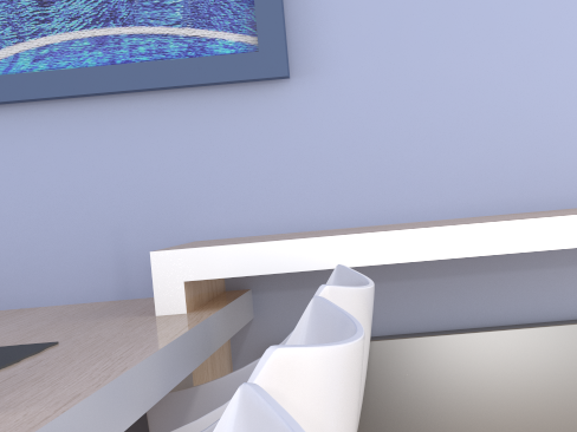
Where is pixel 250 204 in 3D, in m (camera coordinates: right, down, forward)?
(-0.09, -0.03, 2.44)

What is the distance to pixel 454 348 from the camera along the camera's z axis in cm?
232

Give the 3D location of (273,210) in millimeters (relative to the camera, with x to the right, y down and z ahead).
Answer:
(-33, -12, 2439)

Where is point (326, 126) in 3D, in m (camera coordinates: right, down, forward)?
(0.09, -0.21, 2.42)

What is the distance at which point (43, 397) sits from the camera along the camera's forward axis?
1175 millimetres

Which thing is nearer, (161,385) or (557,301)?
(161,385)

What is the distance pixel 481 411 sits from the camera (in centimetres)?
232

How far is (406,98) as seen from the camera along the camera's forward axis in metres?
2.40

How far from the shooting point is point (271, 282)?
8.01ft

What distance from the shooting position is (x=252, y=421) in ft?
2.17

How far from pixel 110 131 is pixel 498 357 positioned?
103cm

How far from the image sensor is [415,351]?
91.8 inches

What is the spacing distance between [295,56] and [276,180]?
289 millimetres

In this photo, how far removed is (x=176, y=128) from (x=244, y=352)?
1.78 ft

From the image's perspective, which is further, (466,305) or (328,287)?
(466,305)

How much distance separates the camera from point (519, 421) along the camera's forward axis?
2312 mm

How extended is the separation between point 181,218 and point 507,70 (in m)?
0.83

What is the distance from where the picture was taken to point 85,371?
135cm

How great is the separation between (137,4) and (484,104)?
82 centimetres

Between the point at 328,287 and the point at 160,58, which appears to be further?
the point at 160,58

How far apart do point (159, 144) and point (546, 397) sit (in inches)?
41.6
